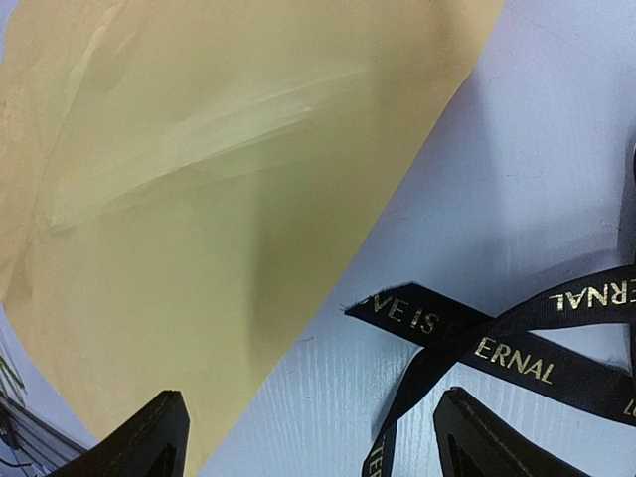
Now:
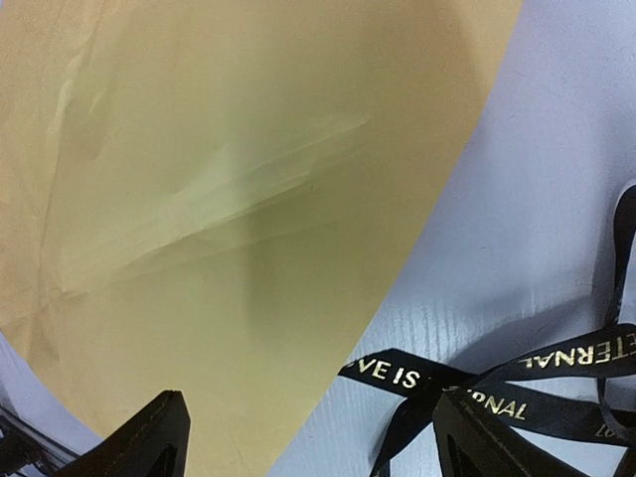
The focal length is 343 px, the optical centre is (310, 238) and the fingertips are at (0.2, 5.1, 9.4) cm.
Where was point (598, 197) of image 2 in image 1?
[615, 141]
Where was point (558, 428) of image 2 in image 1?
[587, 401]
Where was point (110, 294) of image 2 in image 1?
[98, 226]
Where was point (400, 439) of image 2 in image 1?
[412, 398]
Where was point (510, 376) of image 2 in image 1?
[538, 322]
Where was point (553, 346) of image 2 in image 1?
[585, 278]
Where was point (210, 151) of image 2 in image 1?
[218, 86]
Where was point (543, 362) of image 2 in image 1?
[574, 301]
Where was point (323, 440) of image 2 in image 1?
[321, 402]
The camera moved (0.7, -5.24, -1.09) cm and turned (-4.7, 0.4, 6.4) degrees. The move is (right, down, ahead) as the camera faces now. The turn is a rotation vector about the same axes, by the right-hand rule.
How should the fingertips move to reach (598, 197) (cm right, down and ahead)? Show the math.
Same point in image 1: (615, 141)
Lens distortion: too large to triangulate
Depth by eye ≈ 11.3 cm
Right of the camera ≈ 12.7 cm
Down from the camera ≈ -1.8 cm
From the fingertips = (right, down, depth) − fingertips = (12.7, -1.8, 11.3) − (0.2, 5.1, 9.4) = (12.5, -6.9, 1.9) cm
Between the fingers? no
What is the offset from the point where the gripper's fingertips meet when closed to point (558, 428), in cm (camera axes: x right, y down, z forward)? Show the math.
Same point in image 1: (587, 401)
Lens distortion: too large to triangulate
Depth by eye ≈ 13.2 cm
Right of the camera ≈ 13.5 cm
Down from the camera ≈ 10.3 cm
From the fingertips = (right, down, depth) − fingertips = (13.5, 10.3, 13.2) − (0.2, 5.1, 9.4) = (13.3, 5.2, 3.8) cm
Between the fingers? no
